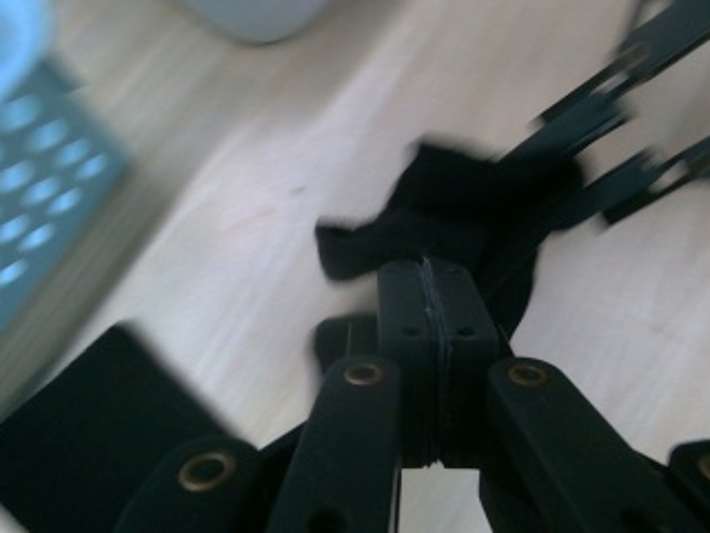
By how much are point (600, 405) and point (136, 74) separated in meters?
0.239

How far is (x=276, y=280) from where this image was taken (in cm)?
19.6

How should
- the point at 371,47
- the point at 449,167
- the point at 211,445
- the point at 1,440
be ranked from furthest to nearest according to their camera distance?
the point at 371,47, the point at 1,440, the point at 449,167, the point at 211,445

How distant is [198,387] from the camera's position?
0.189m

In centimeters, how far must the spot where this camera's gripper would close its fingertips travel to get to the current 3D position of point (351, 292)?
8.7

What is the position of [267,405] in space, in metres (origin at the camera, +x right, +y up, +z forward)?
(-0.034, -0.054, 0.190)

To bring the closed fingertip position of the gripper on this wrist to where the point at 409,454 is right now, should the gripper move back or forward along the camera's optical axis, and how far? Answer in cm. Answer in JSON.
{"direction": "back", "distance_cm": 3.2}

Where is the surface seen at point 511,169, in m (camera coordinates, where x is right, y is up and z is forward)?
(0.043, 0.027, 0.131)

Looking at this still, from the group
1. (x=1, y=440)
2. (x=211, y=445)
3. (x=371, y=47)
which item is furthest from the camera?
(x=371, y=47)

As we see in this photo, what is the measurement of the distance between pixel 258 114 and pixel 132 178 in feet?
0.187

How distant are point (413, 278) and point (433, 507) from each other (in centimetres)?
13.3

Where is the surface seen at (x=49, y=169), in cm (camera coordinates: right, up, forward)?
(-9.4, 3.0, 15.1)

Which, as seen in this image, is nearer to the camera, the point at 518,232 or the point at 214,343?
the point at 518,232

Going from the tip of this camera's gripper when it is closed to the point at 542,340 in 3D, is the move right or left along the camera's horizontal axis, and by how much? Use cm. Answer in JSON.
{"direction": "right", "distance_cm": 6.7}

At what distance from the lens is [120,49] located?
200 mm

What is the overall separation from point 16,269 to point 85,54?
0.093 meters

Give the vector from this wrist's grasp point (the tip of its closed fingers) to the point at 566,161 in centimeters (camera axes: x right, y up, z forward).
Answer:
(4.3, 3.6, 1.4)

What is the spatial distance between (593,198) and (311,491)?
104 mm

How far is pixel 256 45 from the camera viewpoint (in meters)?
0.206

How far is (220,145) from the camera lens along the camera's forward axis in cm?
20.0

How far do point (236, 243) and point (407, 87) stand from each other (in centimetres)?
10.0

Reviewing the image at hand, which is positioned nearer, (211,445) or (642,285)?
(211,445)

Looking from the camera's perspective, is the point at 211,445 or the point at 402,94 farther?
the point at 402,94

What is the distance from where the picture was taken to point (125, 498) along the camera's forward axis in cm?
18.1

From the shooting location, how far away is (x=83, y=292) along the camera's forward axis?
0.617 ft

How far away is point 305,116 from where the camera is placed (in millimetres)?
205

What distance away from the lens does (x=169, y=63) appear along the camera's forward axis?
0.201 m
